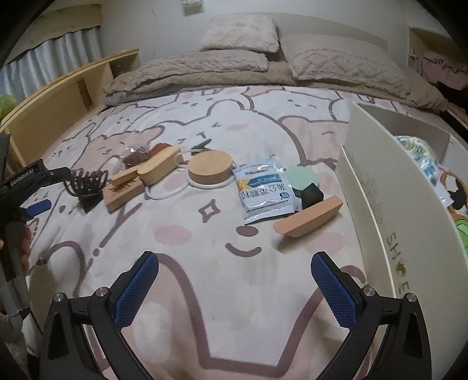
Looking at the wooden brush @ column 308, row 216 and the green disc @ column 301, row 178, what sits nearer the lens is the wooden brush.
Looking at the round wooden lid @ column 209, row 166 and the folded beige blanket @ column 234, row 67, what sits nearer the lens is the round wooden lid.
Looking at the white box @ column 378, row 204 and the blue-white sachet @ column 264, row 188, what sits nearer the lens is the white box.
